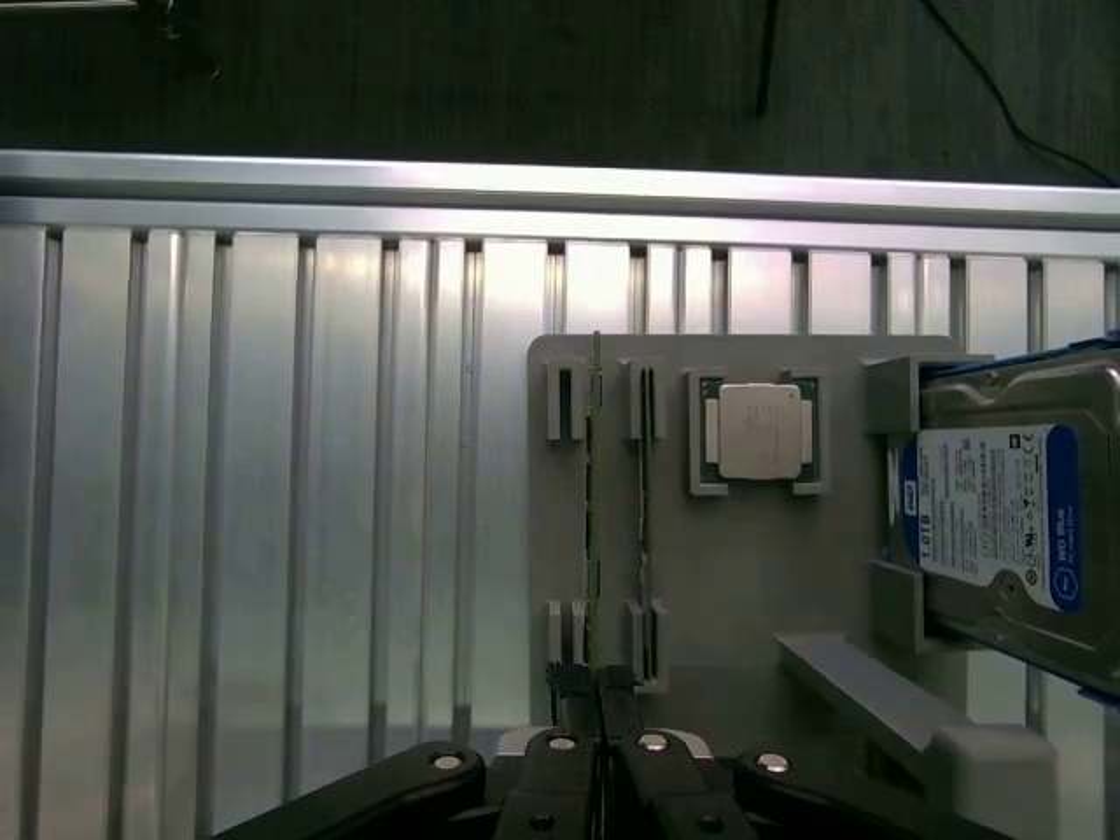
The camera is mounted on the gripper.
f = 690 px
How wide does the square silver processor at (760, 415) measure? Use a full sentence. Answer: To fit around the square silver processor at (760, 415), the fingers should spread 3.7 cm.
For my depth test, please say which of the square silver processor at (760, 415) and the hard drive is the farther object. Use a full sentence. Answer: Between the square silver processor at (760, 415) and the hard drive, the object deeper in the scene is the square silver processor.
